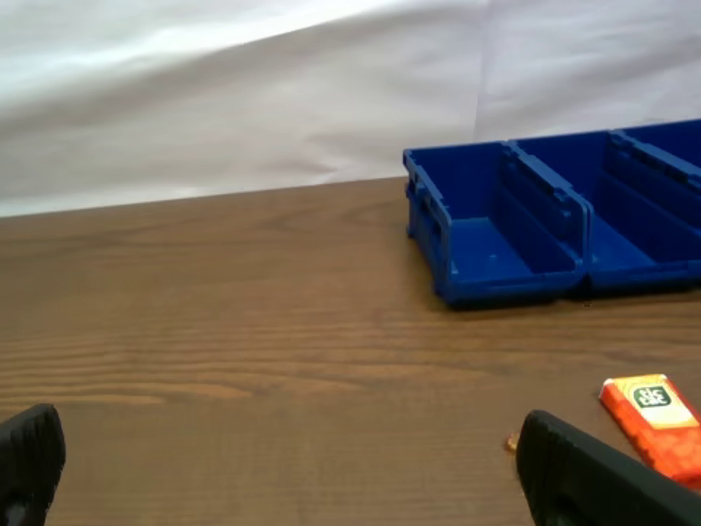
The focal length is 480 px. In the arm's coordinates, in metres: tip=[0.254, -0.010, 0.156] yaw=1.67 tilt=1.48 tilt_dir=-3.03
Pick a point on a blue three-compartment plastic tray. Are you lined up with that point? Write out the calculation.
Blue three-compartment plastic tray: pixel (659, 234)
Where the gripper would land if lowered vertically: below the image
Offset right in the image: about 0.276 m
Offset up in the image: about 0.294 m
Image right, in the arm's axes = (cos(yaw), sin(yaw)) = (cos(1.67), sin(1.67)) = (-0.099, 0.995)
Image up, in the arm's axes = (-sin(yaw), cos(yaw)) = (-0.995, -0.099)
Move = offset right * image right + offset up * image up = 0.276 * (-0.099, 0.995) + 0.294 * (-0.995, -0.099) = (-0.320, 0.246) m
New position = tip + move = (0.254, -0.010) + (-0.320, 0.246) = (-0.066, 0.236) m
Distance to move = sqrt((-0.320)^2 + 0.246^2) = 0.404 m
Lined up (within 0.02 m)? 0.404 >= 0.02, so no
